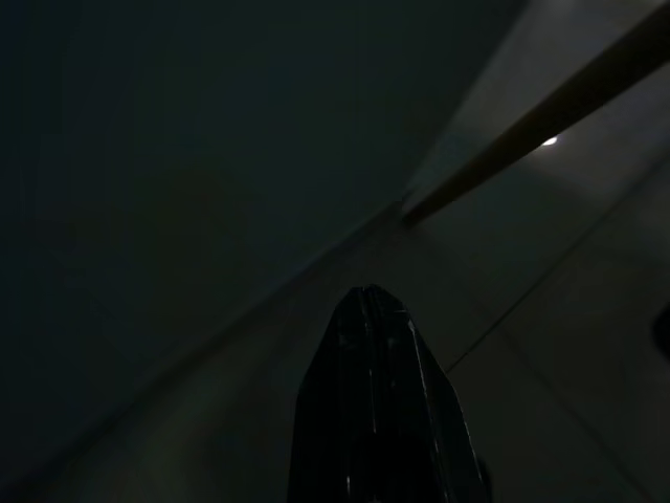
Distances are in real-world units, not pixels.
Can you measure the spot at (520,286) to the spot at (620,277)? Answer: Around 21.7 centimetres, point to point.
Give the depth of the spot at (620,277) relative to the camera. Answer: Close to 82.3 centimetres.
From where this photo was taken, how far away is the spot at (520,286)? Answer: It's roughly 78.8 centimetres from the lens.
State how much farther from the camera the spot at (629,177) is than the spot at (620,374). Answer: by 14.3 centimetres
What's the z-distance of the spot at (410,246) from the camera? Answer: That's 78.3 centimetres.
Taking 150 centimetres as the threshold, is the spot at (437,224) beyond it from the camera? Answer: No.
